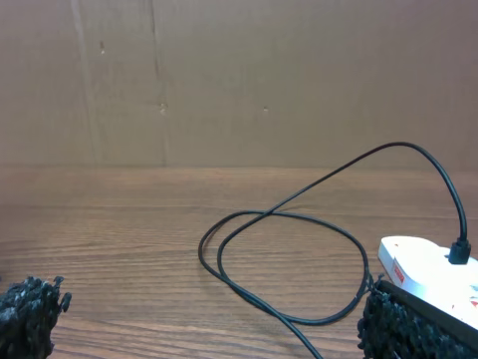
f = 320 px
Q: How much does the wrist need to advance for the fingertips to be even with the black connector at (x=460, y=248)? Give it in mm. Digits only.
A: 175
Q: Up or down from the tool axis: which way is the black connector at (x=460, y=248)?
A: down
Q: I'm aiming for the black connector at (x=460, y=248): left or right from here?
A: right
